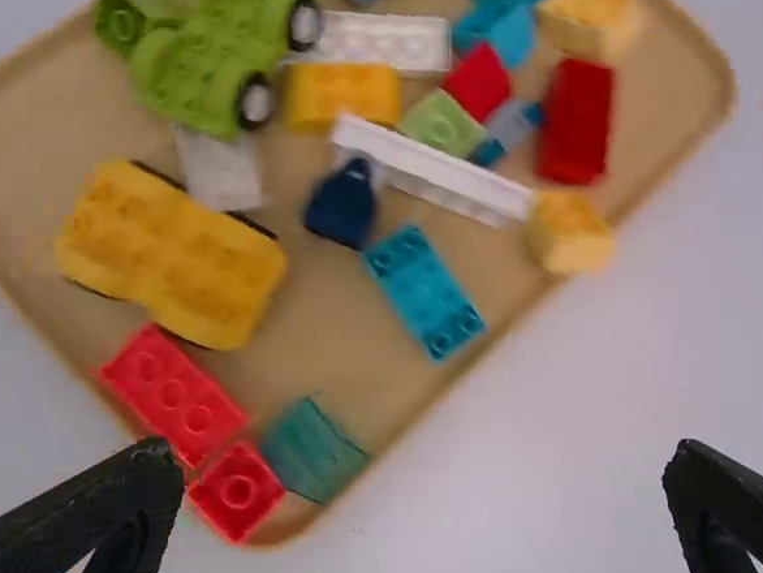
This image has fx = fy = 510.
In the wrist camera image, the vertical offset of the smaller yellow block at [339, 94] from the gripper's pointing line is five centimetres up.
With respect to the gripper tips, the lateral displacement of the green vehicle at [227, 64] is nine centimetres to the left.
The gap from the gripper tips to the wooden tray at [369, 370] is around sixteen centimetres.
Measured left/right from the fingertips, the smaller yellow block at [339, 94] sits four centimetres to the left.
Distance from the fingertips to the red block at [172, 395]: eighteen centimetres.
